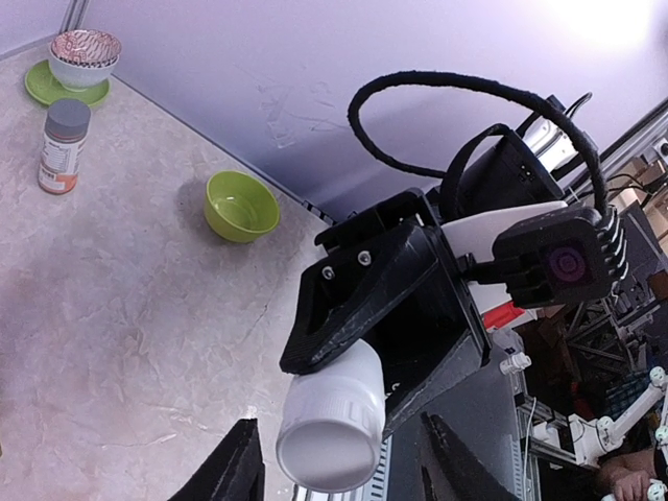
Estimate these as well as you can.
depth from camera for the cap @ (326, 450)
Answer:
3.5 in.
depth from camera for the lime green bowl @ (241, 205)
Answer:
20.9 in.
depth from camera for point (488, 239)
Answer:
6.6 in.
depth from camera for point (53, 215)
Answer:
13.4 in.
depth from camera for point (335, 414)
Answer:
3.5 in.
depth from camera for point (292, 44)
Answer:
21.9 in.
